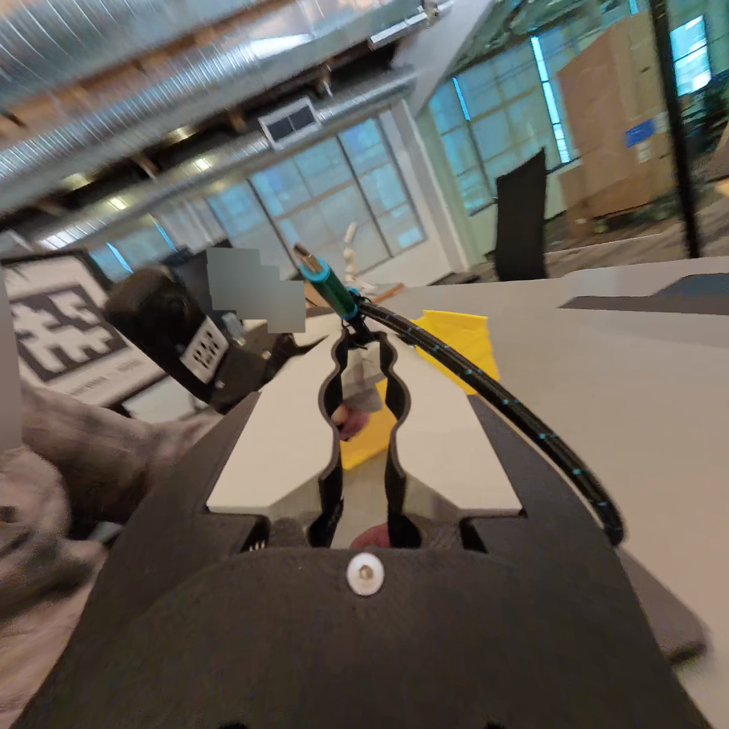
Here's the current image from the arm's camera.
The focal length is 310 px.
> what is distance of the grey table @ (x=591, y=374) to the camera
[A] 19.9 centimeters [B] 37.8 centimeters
[B]
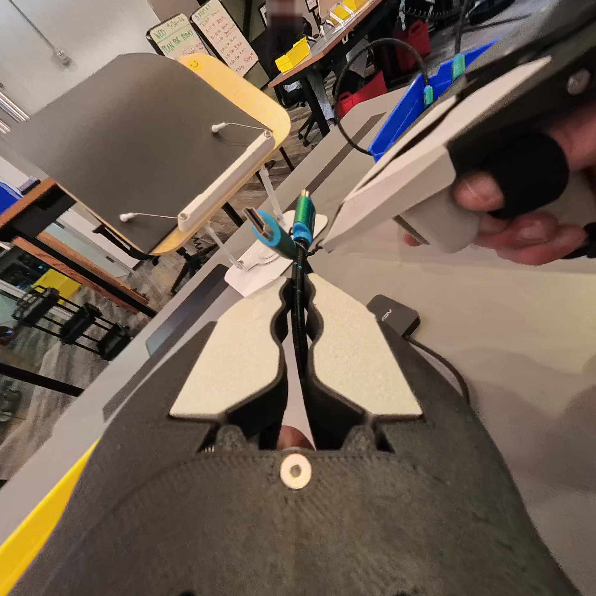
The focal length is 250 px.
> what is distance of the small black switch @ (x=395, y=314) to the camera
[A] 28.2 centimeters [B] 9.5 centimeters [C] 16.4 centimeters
[A]
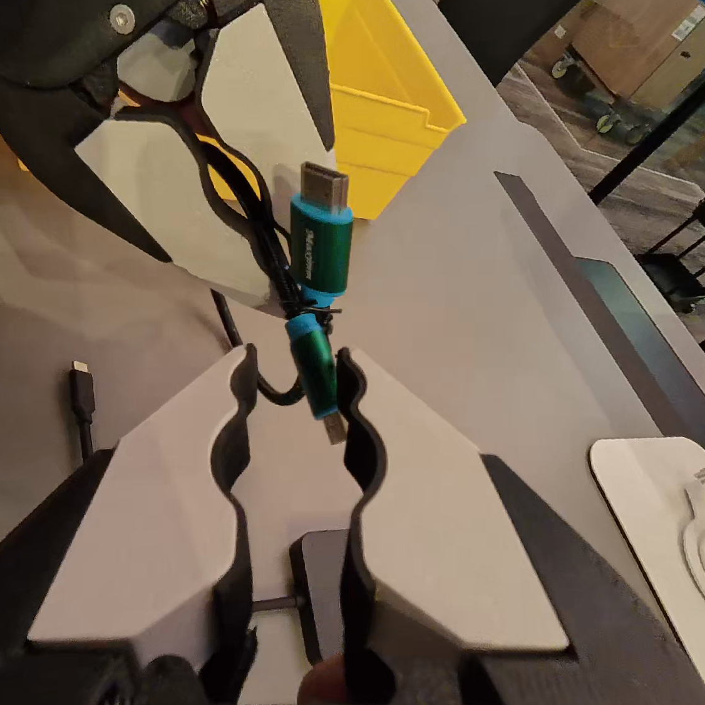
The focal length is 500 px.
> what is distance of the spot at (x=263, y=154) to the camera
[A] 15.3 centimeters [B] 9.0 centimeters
[A]
